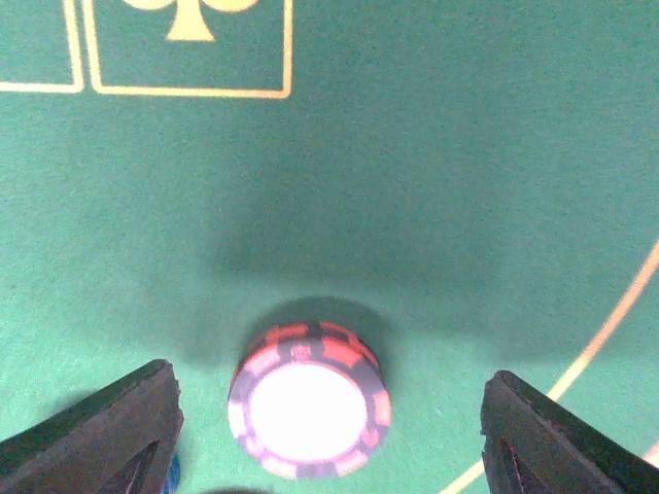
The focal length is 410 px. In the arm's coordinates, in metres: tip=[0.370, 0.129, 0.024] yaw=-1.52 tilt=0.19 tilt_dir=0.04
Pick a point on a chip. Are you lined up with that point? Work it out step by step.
Chip: at (310, 403)
Where the gripper would land: (334, 388)
Offset right in the image ≈ -0.005 m
Offset up in the image ≈ -0.005 m
Image right, in the arm's axes = (cos(yaw), sin(yaw)) = (cos(-1.52), sin(-1.52)) = (0.051, -0.999)
Image up, in the arm's axes = (-sin(yaw), cos(yaw)) = (0.999, 0.051)
Move = offset right * image right + offset up * image up = -0.005 * (0.051, -0.999) + (-0.005) * (0.999, 0.051) = (-0.005, 0.005) m
Target = tip + move = (0.370, 0.129) + (-0.005, 0.005) = (0.365, 0.134) m
Distance to move = sqrt((-0.005)^2 + 0.005^2) = 0.007 m
Lined up (within 0.02 m)? 0.007 < 0.02, so yes
